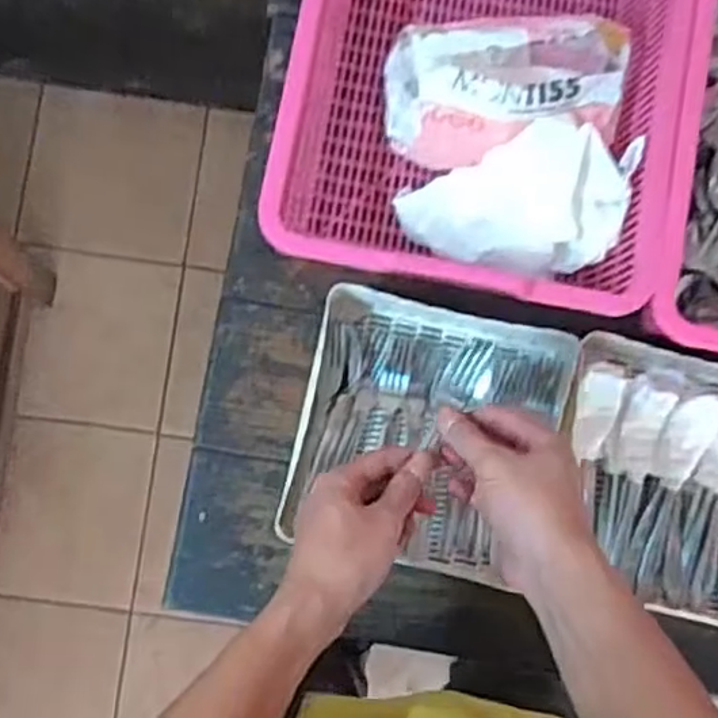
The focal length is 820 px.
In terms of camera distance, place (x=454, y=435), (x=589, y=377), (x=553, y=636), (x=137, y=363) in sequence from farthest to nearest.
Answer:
(x=137, y=363) → (x=589, y=377) → (x=454, y=435) → (x=553, y=636)

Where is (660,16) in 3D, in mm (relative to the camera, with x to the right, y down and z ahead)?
(256, -289, 715)

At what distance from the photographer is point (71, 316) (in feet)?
4.574

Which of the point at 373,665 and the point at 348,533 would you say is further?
the point at 373,665

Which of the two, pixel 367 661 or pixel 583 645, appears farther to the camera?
pixel 367 661

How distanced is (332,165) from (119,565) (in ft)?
2.811

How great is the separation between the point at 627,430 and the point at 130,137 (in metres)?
1.054

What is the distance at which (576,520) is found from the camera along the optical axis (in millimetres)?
495

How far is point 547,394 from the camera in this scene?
0.705 m

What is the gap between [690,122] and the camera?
26.26 inches

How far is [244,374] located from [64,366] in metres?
0.771

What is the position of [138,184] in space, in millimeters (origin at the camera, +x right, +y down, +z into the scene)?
(-385, -302, 1428)

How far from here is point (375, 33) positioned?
0.792m

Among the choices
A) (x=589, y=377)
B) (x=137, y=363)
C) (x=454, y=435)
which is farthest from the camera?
(x=137, y=363)

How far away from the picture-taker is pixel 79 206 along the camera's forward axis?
1.401m

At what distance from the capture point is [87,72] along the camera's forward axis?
1.643 metres

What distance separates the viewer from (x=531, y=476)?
1.672 feet

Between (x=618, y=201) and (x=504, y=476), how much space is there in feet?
0.959

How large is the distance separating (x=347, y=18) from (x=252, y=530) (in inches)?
18.57

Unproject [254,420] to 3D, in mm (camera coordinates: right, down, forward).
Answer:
(-91, 54, 704)

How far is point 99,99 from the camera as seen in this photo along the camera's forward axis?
4.573 feet

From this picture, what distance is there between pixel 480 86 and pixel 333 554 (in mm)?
392

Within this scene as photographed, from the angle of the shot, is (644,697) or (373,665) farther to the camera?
(373,665)
